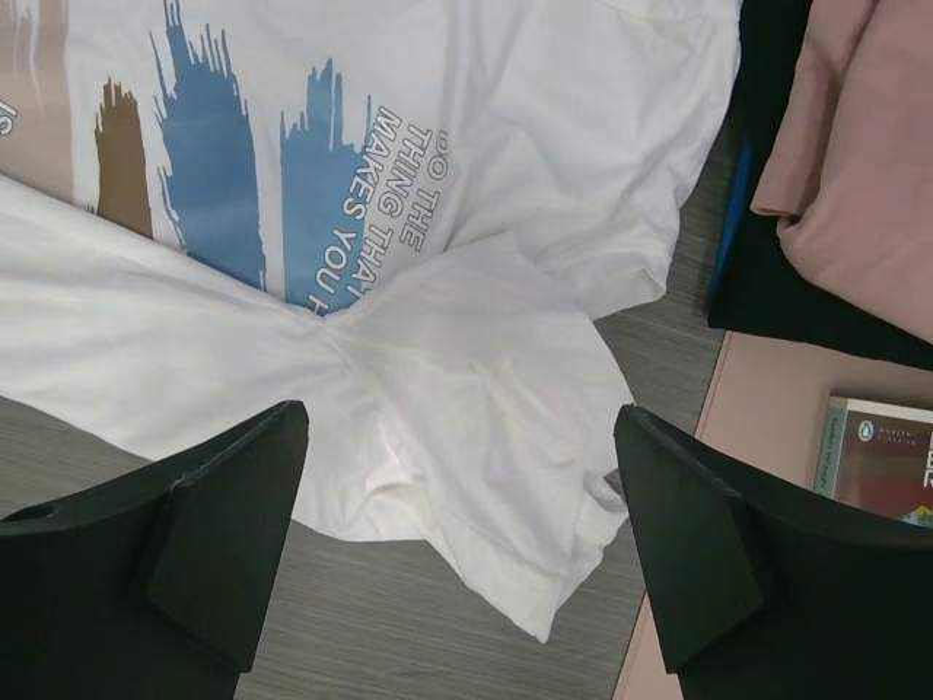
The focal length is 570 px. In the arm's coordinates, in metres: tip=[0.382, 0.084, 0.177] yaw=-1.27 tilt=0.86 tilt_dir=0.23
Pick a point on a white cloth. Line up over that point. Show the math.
White cloth: pixel (464, 393)
Where the gripper would land: (439, 381)
Offset right in the image ≈ 0.012 m
Offset up in the image ≈ -0.006 m
Image right, in the arm's axes = (cos(yaw), sin(yaw)) = (cos(-1.27), sin(-1.27)) = (0.296, -0.955)
Image up, in the arm's axes = (-sin(yaw), cos(yaw)) = (0.955, 0.296)
Move = offset right * image right + offset up * image up = 0.012 * (0.296, -0.955) + (-0.006) * (0.955, 0.296) = (-0.002, -0.013) m
Target = tip + move = (0.382, 0.084) + (-0.002, -0.013) = (0.380, 0.071) m
Distance to move = sqrt((-0.002)^2 + (-0.013)^2) = 0.013 m
Lined up already (within 0.02 m)? 0.013 < 0.02, so yes
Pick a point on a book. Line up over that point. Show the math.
Book: pixel (876, 451)
Where the gripper would land: (439, 381)
Offset right in the image ≈ 0.234 m
Offset up in the image ≈ -0.037 m
Image right, in the arm's axes = (cos(yaw), sin(yaw)) = (cos(-1.27), sin(-1.27)) = (0.296, -0.955)
Image up, in the arm's axes = (-sin(yaw), cos(yaw)) = (0.955, 0.296)
Move = offset right * image right + offset up * image up = 0.234 * (0.296, -0.955) + (-0.037) * (0.955, 0.296) = (0.034, -0.234) m
Target = tip + move = (0.382, 0.084) + (0.034, -0.234) = (0.416, -0.150) m
Distance to move = sqrt(0.034^2 + (-0.234)^2) = 0.236 m
Lined up already (within 0.02 m)? 0.236 >= 0.02, so no
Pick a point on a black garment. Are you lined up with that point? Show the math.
Black garment: pixel (763, 298)
Where the gripper would land: (439, 381)
Offset right in the image ≈ 0.161 m
Offset up in the image ≈ 0.043 m
Image right, in the arm's axes = (cos(yaw), sin(yaw)) = (cos(-1.27), sin(-1.27)) = (0.296, -0.955)
Image up, in the arm's axes = (-sin(yaw), cos(yaw)) = (0.955, 0.296)
Move = offset right * image right + offset up * image up = 0.161 * (0.296, -0.955) + 0.043 * (0.955, 0.296) = (0.089, -0.141) m
Target = tip + move = (0.382, 0.084) + (0.089, -0.141) = (0.471, -0.057) m
Distance to move = sqrt(0.089^2 + (-0.141)^2) = 0.167 m
Lined up (within 0.02 m)? 0.167 >= 0.02, so no
